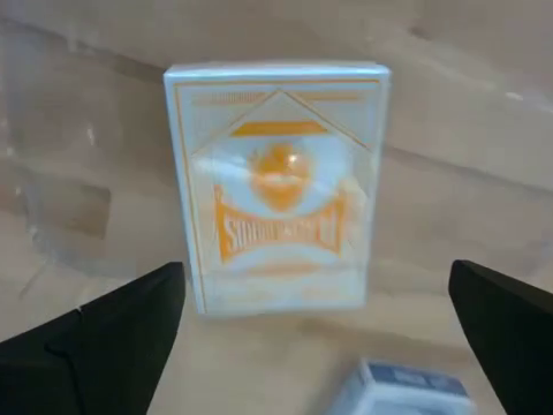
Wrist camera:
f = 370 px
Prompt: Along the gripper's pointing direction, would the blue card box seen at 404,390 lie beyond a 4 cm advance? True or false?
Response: true

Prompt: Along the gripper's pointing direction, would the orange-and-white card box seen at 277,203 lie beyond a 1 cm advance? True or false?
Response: true

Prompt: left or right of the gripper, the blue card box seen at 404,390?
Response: Right, that's it.

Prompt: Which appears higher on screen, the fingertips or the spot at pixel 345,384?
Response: In the photo, the fingertips appear higher than the spot at pixel 345,384.

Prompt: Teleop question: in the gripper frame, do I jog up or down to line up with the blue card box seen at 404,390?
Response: The gripper should go down.

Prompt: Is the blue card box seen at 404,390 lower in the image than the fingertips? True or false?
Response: True.

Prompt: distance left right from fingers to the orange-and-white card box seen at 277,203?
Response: Something like 0.5 in to the left.

